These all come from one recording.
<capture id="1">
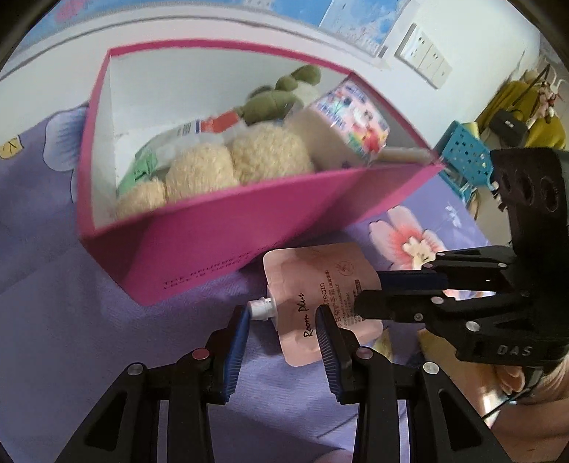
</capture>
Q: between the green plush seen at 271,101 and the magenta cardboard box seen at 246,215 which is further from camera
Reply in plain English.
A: I think the green plush.
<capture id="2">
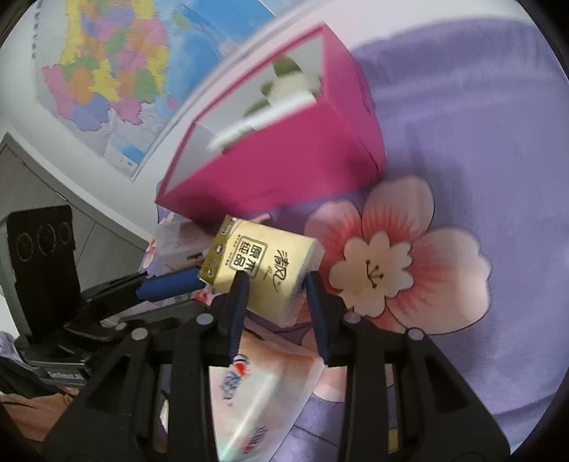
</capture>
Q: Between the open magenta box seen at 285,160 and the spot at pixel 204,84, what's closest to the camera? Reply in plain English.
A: Closer: the open magenta box seen at 285,160
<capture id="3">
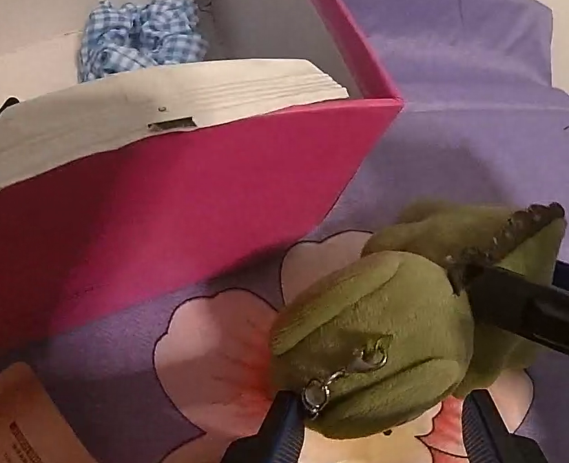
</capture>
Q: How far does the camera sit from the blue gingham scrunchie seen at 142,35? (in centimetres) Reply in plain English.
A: Depth: 19.3 centimetres.
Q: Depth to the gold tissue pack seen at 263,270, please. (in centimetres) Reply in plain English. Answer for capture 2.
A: Maybe 12.2 centimetres.
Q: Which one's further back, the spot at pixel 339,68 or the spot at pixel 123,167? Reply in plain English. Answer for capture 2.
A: Farther: the spot at pixel 123,167
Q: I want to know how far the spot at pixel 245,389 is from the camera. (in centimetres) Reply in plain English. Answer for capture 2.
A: That's 8.7 centimetres.
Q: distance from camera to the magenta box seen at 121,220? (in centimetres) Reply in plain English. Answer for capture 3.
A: Maybe 10.1 centimetres.
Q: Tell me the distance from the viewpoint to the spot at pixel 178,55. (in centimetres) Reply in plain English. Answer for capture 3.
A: It's 19.4 centimetres away.
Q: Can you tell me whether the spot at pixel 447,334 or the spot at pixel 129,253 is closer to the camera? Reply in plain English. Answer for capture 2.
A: The spot at pixel 447,334 is nearer the lens.
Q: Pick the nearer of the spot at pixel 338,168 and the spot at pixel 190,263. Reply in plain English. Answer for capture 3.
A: Looks like the spot at pixel 338,168.
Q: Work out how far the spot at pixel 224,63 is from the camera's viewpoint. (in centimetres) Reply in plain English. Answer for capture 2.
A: I'd estimate 27.2 centimetres.
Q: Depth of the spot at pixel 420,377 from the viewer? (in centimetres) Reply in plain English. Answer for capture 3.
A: It's roughly 10.4 centimetres from the lens.
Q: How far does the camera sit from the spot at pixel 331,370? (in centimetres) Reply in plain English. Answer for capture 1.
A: Roughly 7.7 centimetres.
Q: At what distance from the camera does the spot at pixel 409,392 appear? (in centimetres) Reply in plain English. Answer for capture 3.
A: 10.3 centimetres.
